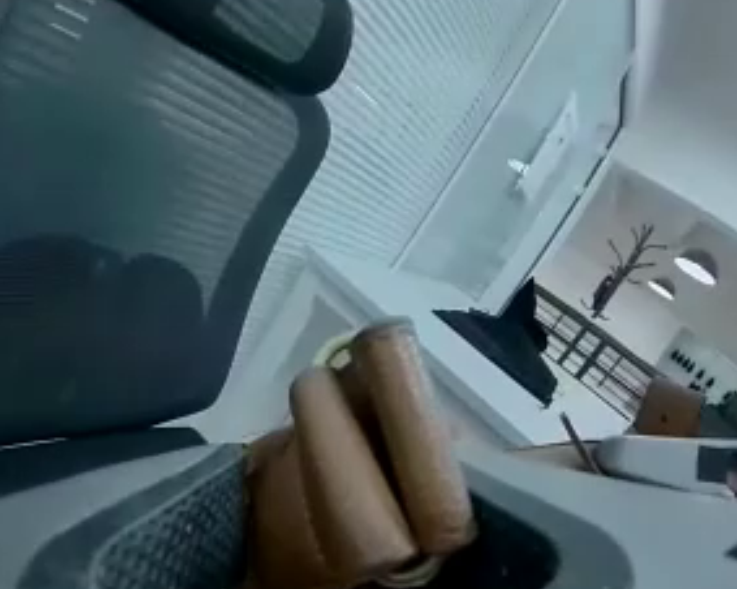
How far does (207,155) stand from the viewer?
0.431 meters

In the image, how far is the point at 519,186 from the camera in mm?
1603

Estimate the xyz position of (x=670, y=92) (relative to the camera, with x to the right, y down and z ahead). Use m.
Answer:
(2.376, -1.478, 2.450)

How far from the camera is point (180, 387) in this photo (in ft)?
1.773

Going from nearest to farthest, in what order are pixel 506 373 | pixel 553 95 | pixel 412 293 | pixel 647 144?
1. pixel 506 373
2. pixel 412 293
3. pixel 553 95
4. pixel 647 144

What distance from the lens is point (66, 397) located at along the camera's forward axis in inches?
15.71

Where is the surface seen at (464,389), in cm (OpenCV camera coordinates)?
(16.2, 16.0, 65.8)

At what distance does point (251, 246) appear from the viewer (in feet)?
1.773

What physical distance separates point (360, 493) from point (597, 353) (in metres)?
3.298

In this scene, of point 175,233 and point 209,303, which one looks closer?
point 175,233

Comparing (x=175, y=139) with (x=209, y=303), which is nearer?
(x=175, y=139)

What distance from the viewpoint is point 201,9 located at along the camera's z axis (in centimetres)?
32.9

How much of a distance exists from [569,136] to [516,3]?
1014mm

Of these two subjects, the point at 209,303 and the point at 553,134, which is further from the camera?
the point at 553,134

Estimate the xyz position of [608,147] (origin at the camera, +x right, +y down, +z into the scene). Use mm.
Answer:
(1849, -1075, 2674)

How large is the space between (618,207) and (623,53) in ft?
5.933

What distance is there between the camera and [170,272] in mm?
446

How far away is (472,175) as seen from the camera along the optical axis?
1.237 m

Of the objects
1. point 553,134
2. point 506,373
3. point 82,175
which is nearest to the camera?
point 82,175

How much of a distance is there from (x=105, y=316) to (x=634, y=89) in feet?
9.764

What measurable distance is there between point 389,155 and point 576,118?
4.367 feet

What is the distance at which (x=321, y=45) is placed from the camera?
0.426 meters

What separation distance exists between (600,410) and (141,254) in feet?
4.244
